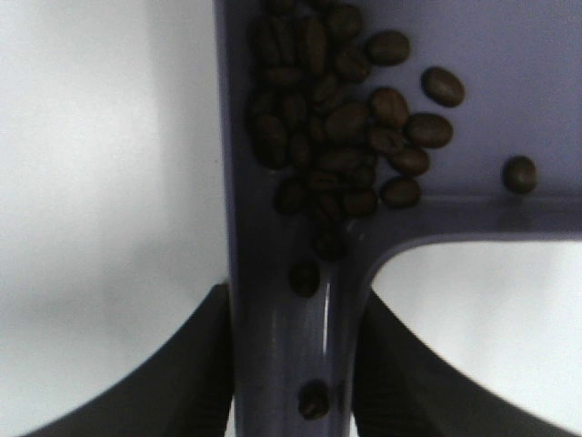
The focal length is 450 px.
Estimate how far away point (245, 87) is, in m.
0.114
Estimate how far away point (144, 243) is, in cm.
12.4
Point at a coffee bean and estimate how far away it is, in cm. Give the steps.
Position in the image: (429, 131)
Edge pixels: (404, 130), (452, 130)
Span in the image = 452 − 404 = 48 px
Actual span ≈ 1.2 cm
Depth = focal length × actual span ÷ span in the image = 450 × 1.2 ÷ 48 = 11.2 cm
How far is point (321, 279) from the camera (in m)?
0.130
